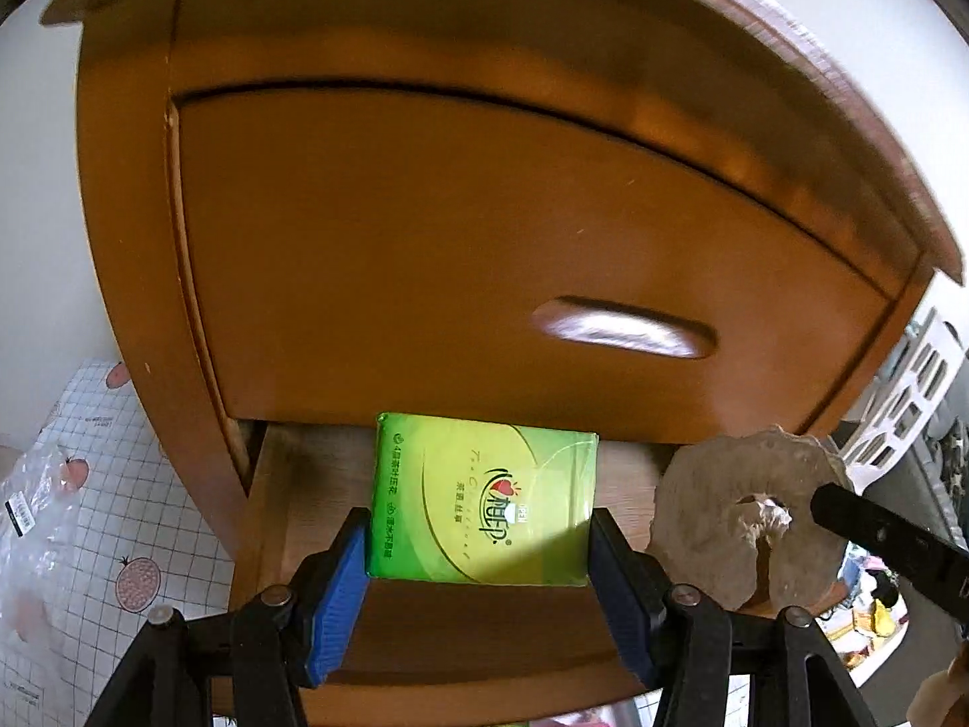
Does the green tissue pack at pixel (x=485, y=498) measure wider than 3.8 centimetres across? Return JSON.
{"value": true}
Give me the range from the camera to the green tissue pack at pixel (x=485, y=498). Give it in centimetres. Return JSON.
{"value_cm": 11.0}
